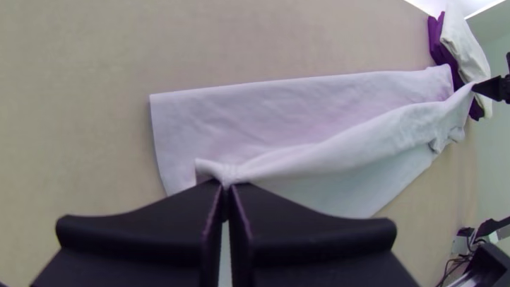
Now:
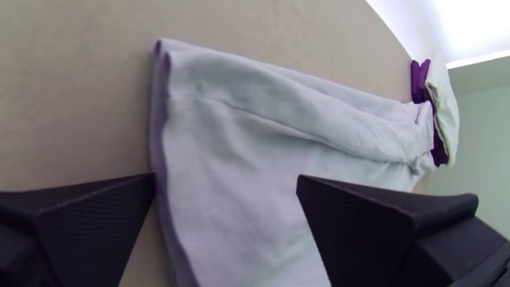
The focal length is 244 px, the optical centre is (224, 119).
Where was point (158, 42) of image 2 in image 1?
[149, 98]
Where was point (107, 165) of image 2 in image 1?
[132, 173]
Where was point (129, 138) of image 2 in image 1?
[141, 157]
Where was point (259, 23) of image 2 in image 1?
[216, 60]
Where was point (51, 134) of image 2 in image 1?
[102, 163]
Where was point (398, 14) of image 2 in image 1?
out of view
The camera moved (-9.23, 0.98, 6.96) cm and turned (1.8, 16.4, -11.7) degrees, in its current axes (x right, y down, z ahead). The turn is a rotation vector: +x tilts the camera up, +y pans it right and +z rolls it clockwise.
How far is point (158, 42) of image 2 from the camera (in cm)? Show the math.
Match in image 1: (149, 98)
Lens distortion: too large to triangulate
Depth ≈ 12.2 cm
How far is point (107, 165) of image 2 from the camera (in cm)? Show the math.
Match in image 1: (132, 173)
Lens distortion: too large to triangulate
Depth ≈ 10.2 cm
